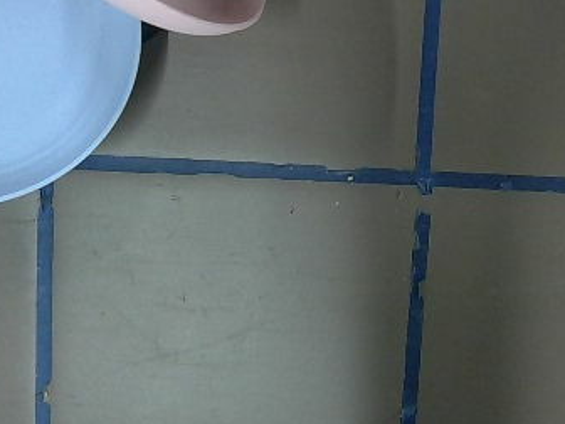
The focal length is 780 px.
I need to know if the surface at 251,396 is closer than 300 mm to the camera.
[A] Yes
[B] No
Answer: B
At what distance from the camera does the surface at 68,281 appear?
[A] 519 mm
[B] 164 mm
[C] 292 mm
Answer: A
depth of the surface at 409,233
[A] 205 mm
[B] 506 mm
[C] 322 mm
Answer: B
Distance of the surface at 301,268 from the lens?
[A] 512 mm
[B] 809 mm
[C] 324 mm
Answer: A
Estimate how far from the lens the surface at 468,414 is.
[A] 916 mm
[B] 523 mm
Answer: B
